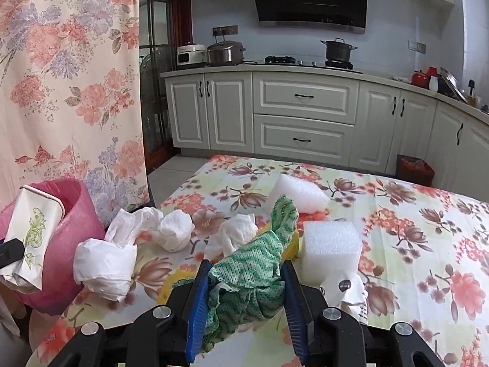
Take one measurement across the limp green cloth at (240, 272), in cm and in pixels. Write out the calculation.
Physical size ≈ 3.2 cm
Edges: (211, 268), (280, 279)
Apparent size = √((280 - 211)² + (279 - 268)²) = 70 px
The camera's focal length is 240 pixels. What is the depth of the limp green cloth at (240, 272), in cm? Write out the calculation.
Depth = focal length · physical size / apparent size = 240 · 3.2 / 70 = 11.0 cm
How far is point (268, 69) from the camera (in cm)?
144.2
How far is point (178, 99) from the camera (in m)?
1.794
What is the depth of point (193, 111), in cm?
181.6
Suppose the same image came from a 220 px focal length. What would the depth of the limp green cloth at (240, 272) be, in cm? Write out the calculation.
Depth = focal length · physical size / apparent size = 220 · 3.2 / 70 = 10.1 cm
